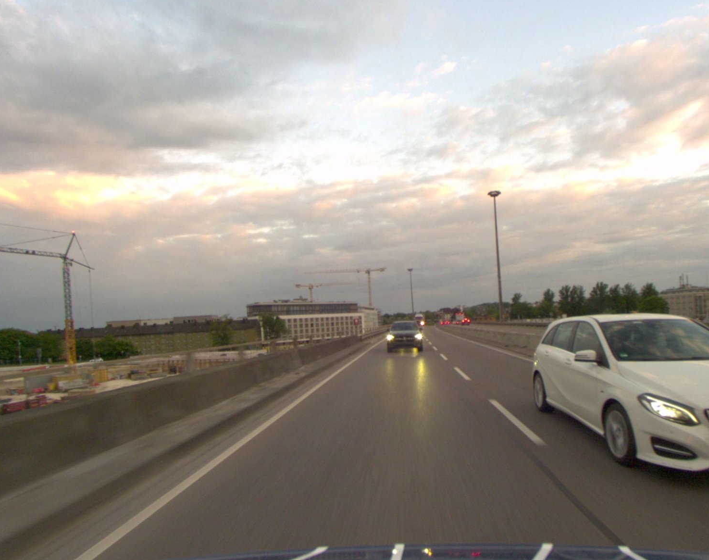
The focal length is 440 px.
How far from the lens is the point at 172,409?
6.49 m

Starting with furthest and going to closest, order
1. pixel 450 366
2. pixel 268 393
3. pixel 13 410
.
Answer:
pixel 13 410
pixel 450 366
pixel 268 393

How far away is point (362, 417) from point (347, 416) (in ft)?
1.03

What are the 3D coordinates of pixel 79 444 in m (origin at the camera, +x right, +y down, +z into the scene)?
(-2.84, 1.73, 4.75)

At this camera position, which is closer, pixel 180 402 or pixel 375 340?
pixel 180 402

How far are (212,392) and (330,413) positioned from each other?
2108 mm

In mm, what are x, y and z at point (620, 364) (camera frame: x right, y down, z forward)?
(3549, 1106, 5386)

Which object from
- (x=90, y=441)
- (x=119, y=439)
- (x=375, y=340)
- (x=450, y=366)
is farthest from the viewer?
(x=375, y=340)

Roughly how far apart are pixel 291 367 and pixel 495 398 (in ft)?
21.2

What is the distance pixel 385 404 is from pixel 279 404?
2250mm

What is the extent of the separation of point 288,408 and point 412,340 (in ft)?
47.8

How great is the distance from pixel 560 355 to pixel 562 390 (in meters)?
0.64

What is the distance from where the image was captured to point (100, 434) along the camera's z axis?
16.6 feet

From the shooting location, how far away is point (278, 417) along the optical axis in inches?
313

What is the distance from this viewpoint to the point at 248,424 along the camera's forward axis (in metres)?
7.36

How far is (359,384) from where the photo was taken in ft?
38.3

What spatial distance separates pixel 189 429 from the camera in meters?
6.49

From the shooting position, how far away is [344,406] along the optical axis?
866cm

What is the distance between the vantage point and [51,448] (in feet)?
14.4

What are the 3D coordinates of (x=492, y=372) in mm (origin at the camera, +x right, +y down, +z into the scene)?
(4227, 2821, 12704)

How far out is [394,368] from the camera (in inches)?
590

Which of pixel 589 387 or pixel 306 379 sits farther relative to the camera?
pixel 306 379

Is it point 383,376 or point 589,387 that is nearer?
point 589,387
